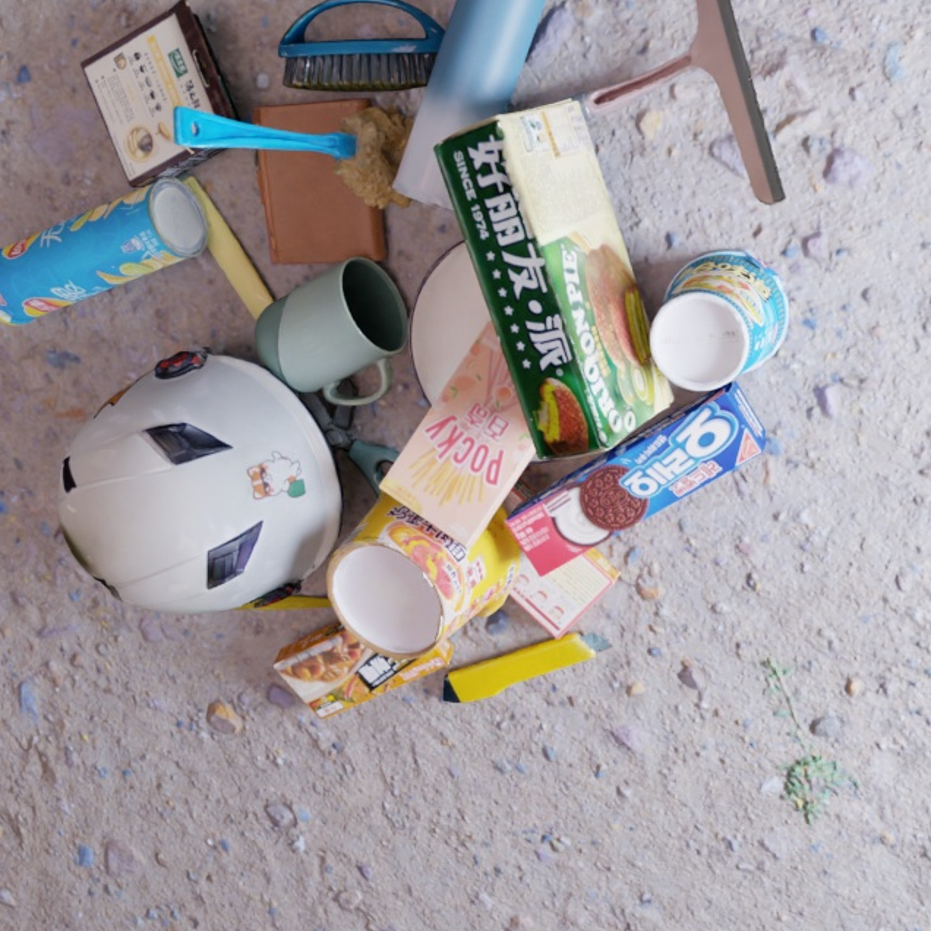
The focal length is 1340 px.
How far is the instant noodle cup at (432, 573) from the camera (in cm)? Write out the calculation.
Edges: (328, 564), (518, 563)
Real size parallel to the image plane: about 15.4 cm
Size in pixels = sqrt((518 - 328)^2 + (564 - 563)^2) = 190 px
Distance from the camera = focal length * real size / size in pixels = 1340 * 15.4 / 190 = 108.6 cm
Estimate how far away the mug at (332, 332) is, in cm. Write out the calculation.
Edges: (256, 332), (408, 332)
Real size parallel to the image plane: about 12.5 cm
Size in pixels = 408 - 256 = 152 px
Distance from the camera = focal length * real size / size in pixels = 1340 * 12.5 / 152 = 110.2 cm
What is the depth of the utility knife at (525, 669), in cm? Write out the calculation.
Edges: (442, 692), (608, 641)
Real size parallel to the image plane: about 15.1 cm
Size in pixels = sqrt((608 - 442)^2 + (692 - 641)^2) = 174 px
Distance from the camera = focal length * real size / size in pixels = 1340 * 15.1 / 174 = 116.3 cm
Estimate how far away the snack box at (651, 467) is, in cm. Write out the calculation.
Edges: (518, 543), (755, 411)
Real size parallel to the image plane: about 21.2 cm
Size in pixels = sqrt((755 - 518)^2 + (543 - 411)^2) = 271 px
Distance from the camera = focal length * real size / size in pixels = 1340 * 21.2 / 271 = 104.8 cm
